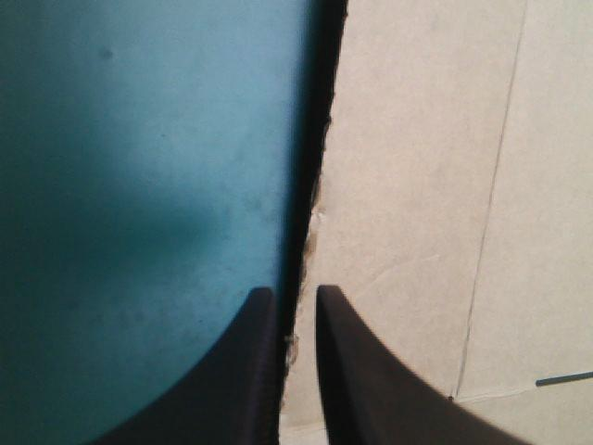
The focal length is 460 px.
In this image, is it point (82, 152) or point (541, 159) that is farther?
point (541, 159)

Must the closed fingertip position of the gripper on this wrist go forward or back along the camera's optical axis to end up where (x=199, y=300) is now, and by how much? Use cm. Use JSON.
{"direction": "forward", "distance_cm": 5.3}

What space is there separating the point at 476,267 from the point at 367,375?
0.17 meters

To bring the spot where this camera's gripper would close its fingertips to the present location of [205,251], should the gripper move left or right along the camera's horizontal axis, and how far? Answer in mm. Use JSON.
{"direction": "left", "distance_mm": 34}

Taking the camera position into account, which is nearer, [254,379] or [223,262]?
[254,379]

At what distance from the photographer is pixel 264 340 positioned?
0.09 meters

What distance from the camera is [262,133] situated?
17.1cm

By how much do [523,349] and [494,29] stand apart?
165 millimetres

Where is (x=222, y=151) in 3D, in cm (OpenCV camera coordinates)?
(-2.5, -1.8, 16.7)

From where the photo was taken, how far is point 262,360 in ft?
0.28

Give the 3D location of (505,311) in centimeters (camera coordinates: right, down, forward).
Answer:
(10.9, 5.7, 23.8)

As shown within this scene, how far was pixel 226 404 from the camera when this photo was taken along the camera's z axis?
6.8 cm

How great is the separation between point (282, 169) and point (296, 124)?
0.02m

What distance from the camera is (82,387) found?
6.39 inches

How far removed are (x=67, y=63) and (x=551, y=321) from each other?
0.26 metres

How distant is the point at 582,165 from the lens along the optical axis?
9.56 inches

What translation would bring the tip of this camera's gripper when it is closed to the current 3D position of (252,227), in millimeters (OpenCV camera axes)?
(-17, -21, 56)

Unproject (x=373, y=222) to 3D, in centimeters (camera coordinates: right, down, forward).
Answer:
(3.5, 1.0, 19.6)

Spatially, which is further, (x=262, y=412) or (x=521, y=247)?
(x=521, y=247)

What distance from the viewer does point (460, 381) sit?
233 mm

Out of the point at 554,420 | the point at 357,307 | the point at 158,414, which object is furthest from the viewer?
the point at 554,420

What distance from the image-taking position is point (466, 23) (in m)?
0.20

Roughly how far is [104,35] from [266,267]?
9.9 cm

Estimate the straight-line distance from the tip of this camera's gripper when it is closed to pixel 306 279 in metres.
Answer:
0.07

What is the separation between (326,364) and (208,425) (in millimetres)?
43

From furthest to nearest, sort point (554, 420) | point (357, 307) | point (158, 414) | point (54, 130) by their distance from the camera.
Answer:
point (554, 420) → point (357, 307) → point (54, 130) → point (158, 414)

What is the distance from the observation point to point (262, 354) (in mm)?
86
